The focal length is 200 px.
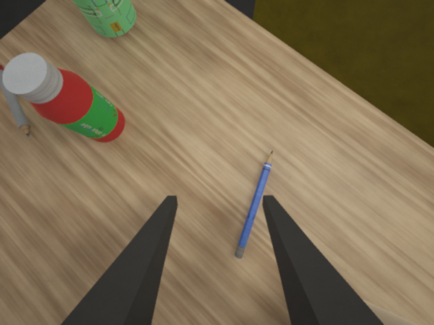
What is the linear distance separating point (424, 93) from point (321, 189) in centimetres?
55.3

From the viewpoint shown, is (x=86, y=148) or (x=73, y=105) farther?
(x=86, y=148)

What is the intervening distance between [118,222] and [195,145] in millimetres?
109

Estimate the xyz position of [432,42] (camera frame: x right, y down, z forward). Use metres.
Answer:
(0.448, -0.250, 0.414)

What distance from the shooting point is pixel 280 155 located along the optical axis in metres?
0.20

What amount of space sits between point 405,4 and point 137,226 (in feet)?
2.06

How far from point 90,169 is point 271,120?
0.649 ft

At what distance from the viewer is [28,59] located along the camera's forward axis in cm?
13.2

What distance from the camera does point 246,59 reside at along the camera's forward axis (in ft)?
0.73

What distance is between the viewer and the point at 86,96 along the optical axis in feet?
0.51

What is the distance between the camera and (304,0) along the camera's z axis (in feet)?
1.73

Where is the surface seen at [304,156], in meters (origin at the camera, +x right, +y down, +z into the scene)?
(0.088, -0.006, 0.200)

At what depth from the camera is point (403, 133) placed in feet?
0.66

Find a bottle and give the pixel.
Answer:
(64, 97)

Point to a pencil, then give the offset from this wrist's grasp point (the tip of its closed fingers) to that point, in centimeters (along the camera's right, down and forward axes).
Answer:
[254, 207], offset (3.2, 1.3, 2.9)

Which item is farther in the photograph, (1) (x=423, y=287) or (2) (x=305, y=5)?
(2) (x=305, y=5)

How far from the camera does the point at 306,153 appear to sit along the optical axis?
0.20 metres

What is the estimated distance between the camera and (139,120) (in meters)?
0.22

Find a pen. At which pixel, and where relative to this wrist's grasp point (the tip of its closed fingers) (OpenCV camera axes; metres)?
[15,107], offset (-0.222, -0.090, 0.059)

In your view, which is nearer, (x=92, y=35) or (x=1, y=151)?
(x=1, y=151)
